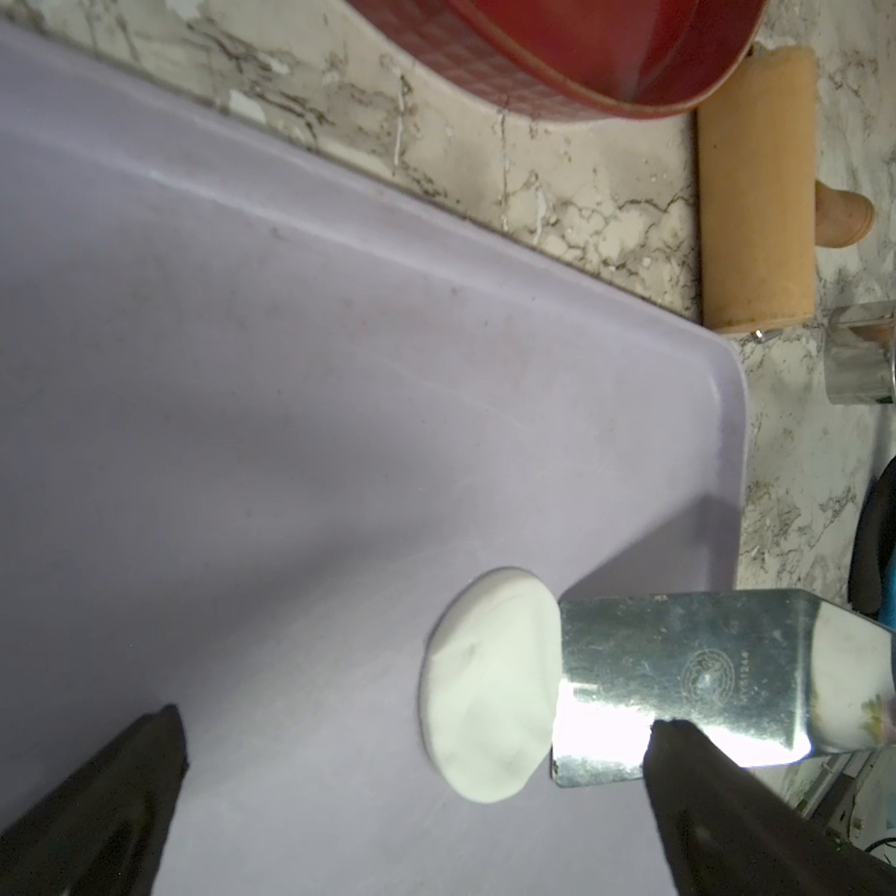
[INFO] forward gripper travel left to the dough: 4.6 cm.
[INFO] the dough L-R distance from jaws: Right: 2.4 cm.
[INFO] fingertip-to-metal scraper lateral offset: Right: 11.8 cm.
[INFO] forward gap from the gripper tips along the tool axis to the metal scraper: 5.0 cm.
